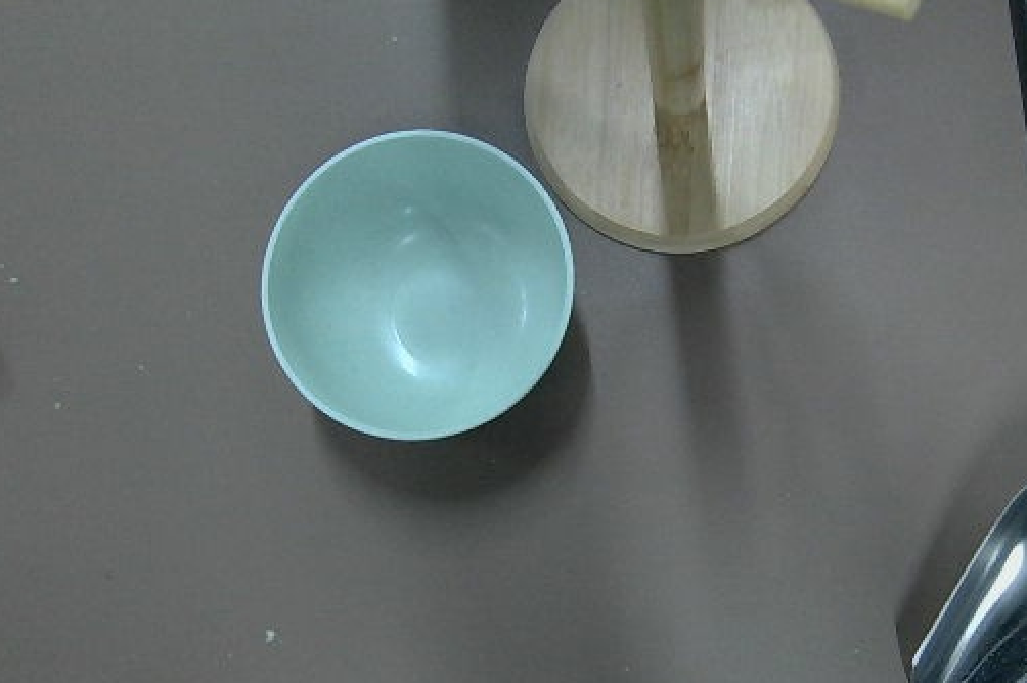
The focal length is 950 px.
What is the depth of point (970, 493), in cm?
43.6
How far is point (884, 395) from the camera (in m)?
0.44
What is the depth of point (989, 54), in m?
0.45
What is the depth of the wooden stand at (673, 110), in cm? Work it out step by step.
True size: about 14.7 cm
Edges: (526, 110), (837, 110)
Size in the image = 837 - 526 = 311 px
Depth = focal length * true size / size in the image = 950 * 14.7 / 311 = 44.9 cm
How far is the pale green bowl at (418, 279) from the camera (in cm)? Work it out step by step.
True size: about 13.3 cm
Edges: (262, 285), (571, 285)
Size in the image = 571 - 262 = 309 px
Depth = focal length * true size / size in the image = 950 * 13.3 / 309 = 40.9 cm
